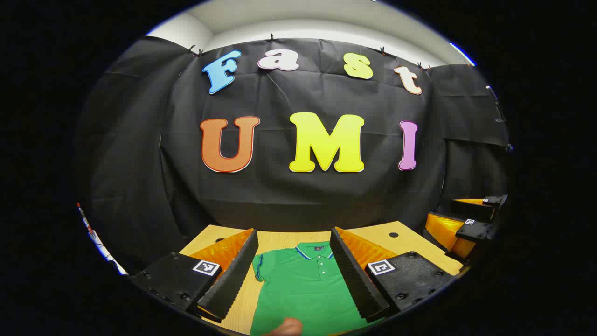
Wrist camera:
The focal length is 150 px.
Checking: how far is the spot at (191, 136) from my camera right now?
approx. 60.2 cm
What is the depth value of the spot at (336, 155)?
approx. 64.3 cm
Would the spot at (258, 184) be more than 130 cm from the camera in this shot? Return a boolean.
false
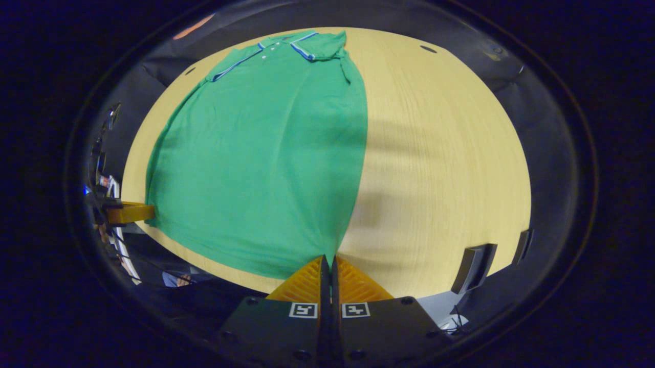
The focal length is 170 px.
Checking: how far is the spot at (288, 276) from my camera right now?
approx. 14.3 cm
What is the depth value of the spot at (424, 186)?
approx. 15.0 cm
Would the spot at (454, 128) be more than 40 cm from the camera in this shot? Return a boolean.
false
